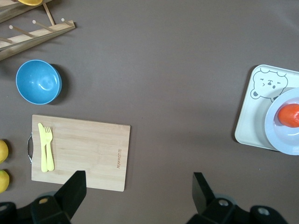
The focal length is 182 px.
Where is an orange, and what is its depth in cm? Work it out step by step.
Position in the image: (290, 115)
Endpoints: (288, 104), (288, 126)
Apparent size = 126 - 104 = 22 px
Physical size ~ 7.0 cm
Distance from the camera = focal length * physical size / apparent size = 182 * 7.0 / 22 = 57.9 cm
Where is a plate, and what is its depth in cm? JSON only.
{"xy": [280, 139], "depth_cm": 60.5}
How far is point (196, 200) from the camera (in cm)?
13.6
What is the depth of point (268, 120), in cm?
59.5
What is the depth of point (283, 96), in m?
0.575
